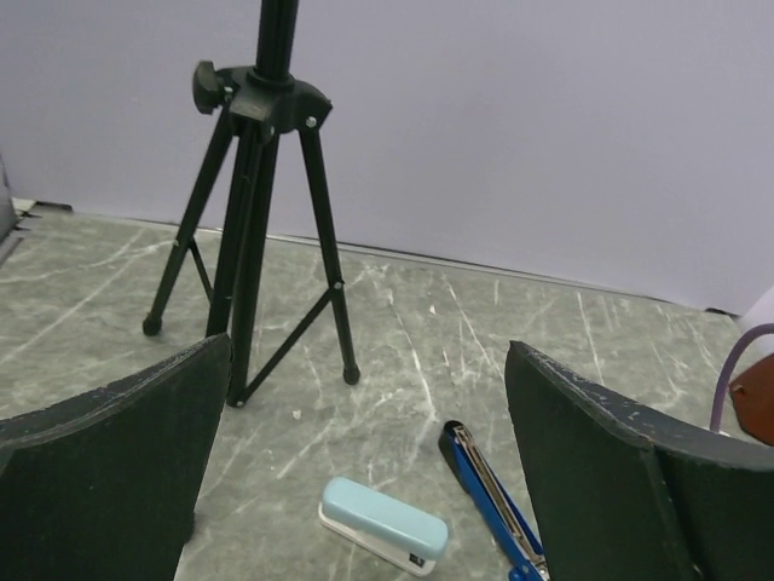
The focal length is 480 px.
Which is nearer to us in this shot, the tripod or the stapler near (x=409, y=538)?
The tripod, it seems.
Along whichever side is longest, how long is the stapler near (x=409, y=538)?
My estimate is 10.1 cm.
